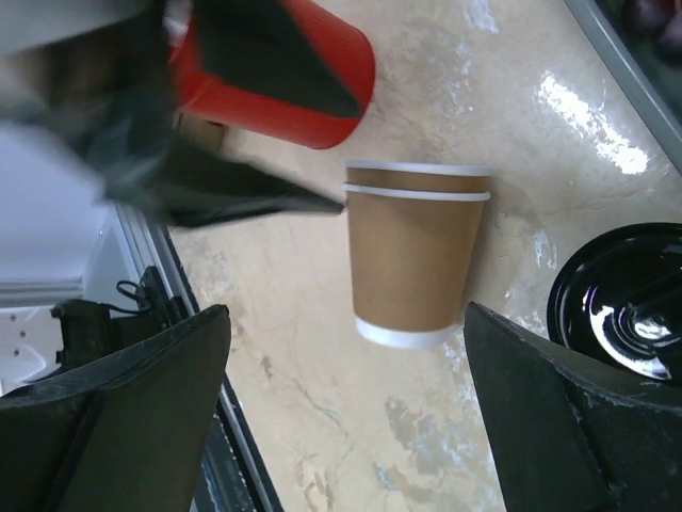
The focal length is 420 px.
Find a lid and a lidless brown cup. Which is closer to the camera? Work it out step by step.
Lid: pixel (614, 308), depth ~ 20.2 cm
Lidless brown cup: pixel (412, 237), depth ~ 22.6 cm
Comparison: 20.2 < 22.6
Closer: lid
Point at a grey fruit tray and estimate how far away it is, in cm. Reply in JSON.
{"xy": [650, 82], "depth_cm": 16.0}
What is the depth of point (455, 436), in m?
0.284
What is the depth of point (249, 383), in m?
0.442
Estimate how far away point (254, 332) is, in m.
0.438
